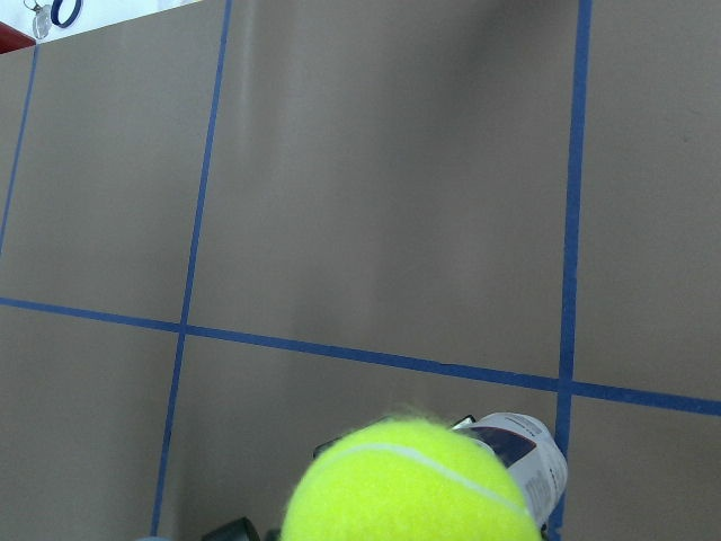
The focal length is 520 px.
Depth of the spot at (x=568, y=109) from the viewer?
41.8 cm

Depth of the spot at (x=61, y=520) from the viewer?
63.4 cm

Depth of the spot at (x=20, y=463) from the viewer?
68.6 cm

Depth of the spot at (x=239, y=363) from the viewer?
53.8 cm

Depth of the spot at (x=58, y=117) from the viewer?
75.9 cm

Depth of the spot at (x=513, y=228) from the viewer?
42.5 cm

